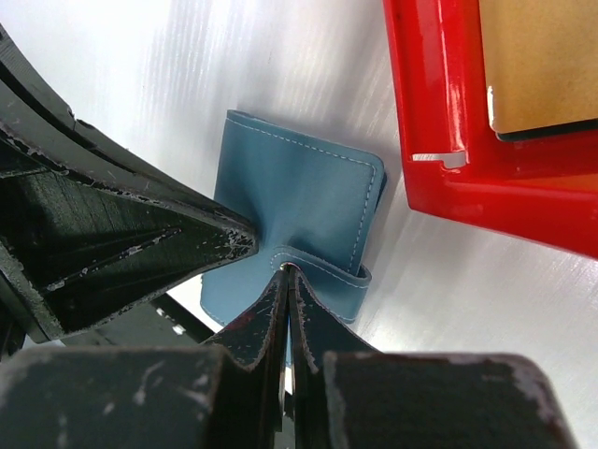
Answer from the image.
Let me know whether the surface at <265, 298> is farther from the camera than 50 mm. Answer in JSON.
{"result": true}
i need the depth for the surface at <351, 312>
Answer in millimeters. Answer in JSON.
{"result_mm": 152}
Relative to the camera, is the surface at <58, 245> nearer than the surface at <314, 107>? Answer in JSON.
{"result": true}
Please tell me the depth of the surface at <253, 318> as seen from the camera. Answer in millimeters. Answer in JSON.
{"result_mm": 93}
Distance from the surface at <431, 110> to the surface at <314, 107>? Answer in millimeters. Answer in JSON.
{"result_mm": 68}
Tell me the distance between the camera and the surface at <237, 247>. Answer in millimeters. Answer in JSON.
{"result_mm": 159}
